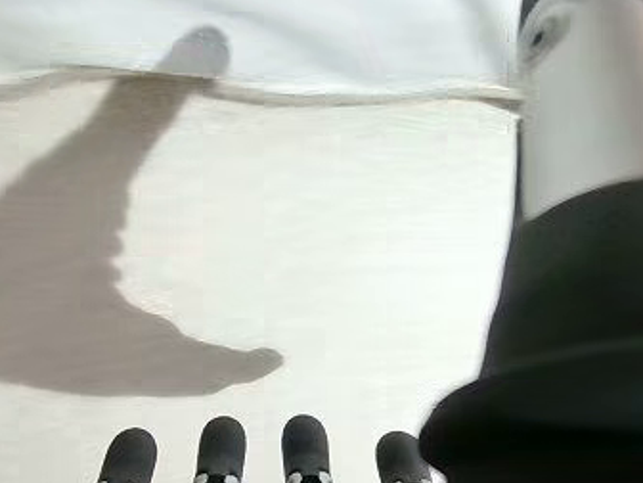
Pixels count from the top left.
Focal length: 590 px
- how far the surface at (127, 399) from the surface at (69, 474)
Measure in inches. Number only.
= 1.2
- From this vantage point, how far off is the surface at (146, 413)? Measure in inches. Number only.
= 6.9
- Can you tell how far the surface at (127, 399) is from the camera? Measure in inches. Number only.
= 6.8
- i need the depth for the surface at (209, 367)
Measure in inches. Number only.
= 7.0
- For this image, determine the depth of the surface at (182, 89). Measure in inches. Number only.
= 6.5
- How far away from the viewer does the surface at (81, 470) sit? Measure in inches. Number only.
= 6.8
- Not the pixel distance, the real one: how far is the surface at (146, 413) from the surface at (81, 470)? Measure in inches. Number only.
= 1.1
